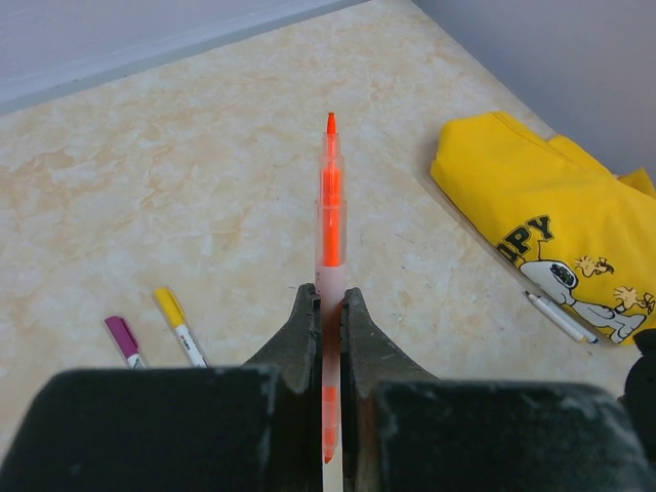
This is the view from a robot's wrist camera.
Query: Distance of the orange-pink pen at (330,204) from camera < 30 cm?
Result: yes
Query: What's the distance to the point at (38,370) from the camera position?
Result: ~33 cm
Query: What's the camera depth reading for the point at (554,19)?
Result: ~61 cm
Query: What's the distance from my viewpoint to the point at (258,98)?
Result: ~53 cm
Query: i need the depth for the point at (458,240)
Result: ~50 cm
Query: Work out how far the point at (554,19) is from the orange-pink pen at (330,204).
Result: ~69 cm
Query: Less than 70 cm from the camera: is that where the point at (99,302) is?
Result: yes
